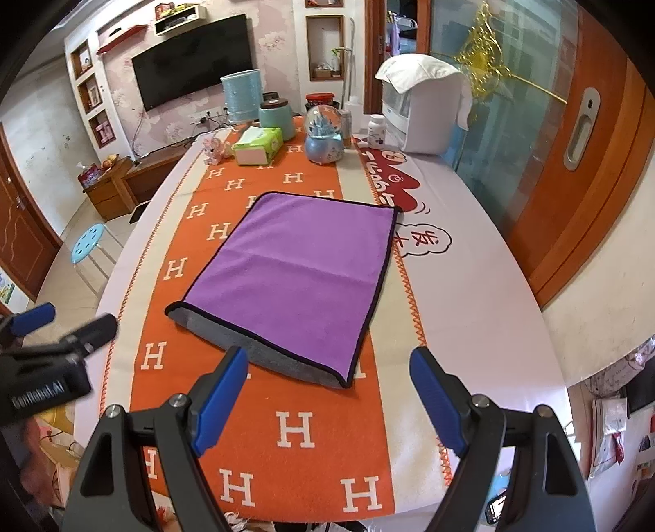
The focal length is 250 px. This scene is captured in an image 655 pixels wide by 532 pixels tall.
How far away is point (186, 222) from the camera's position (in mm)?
491

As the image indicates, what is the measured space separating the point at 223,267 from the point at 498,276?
48.9cm

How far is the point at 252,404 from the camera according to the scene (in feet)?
0.912

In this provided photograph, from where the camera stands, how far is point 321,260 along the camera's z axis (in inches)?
15.82

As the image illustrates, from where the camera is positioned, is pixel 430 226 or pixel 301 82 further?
pixel 301 82

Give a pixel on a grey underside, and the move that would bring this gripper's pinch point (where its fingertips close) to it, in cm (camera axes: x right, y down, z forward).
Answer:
(263, 350), offset (-8.3, 5.1, 16.9)

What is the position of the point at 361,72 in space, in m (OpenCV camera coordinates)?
(0.245, -1.562, 1.382)

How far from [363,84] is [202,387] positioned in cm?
202.3

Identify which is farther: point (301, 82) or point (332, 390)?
point (301, 82)

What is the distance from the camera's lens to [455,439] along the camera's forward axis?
0.067m

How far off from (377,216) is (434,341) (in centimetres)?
25.5

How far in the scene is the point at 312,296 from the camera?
1.193 feet

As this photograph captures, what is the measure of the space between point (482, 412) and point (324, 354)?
256 millimetres

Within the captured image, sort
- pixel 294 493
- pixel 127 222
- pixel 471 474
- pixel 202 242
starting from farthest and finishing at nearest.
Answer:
pixel 127 222
pixel 202 242
pixel 294 493
pixel 471 474

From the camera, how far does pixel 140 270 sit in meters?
0.416

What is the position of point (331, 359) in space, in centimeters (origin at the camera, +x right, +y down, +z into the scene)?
(0.4, 9.9, 30.8)

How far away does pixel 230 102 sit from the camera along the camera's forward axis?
0.639 m

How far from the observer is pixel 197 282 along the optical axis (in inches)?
15.17
